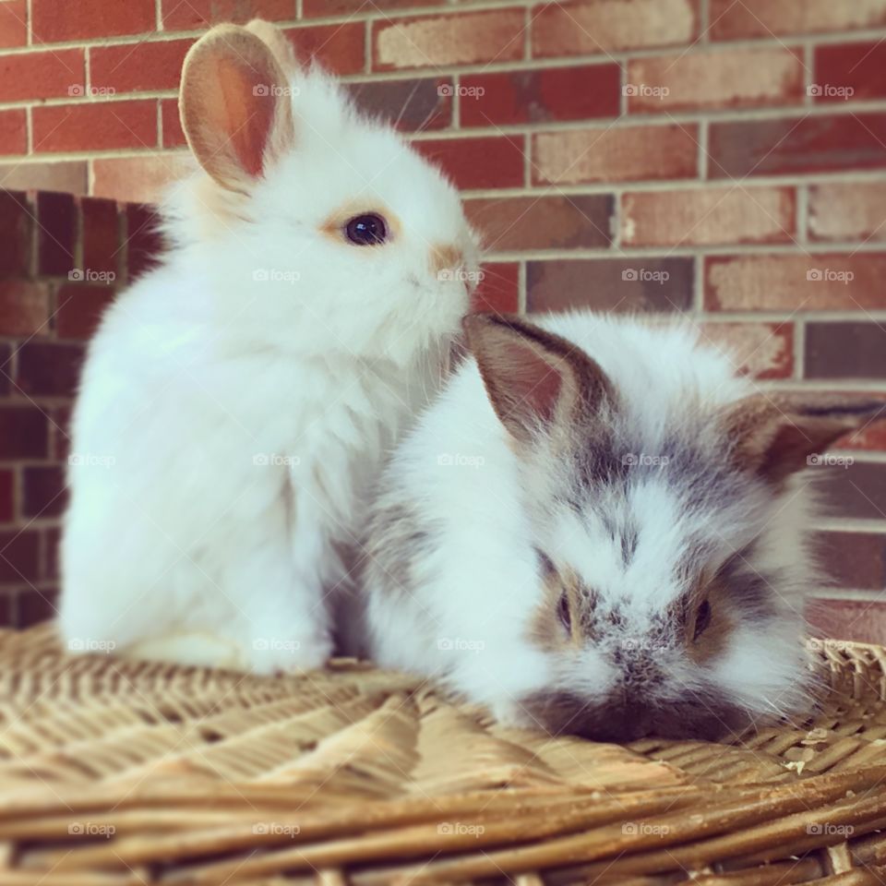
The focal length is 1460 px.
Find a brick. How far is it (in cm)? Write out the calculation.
Position in the image: (716, 79)
Endpoints: (628, 85), (803, 74)
Size in the image = √((803 - 628)² + (85 - 74)²) = 175 px
True size ≈ 19.5 cm
Distance from the camera = focal length · true size / size in the image = 1460 · 19.5 / 175 = 162.7 cm
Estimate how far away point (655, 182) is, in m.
1.722
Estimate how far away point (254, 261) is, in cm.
137.5
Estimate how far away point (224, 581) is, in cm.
141.9
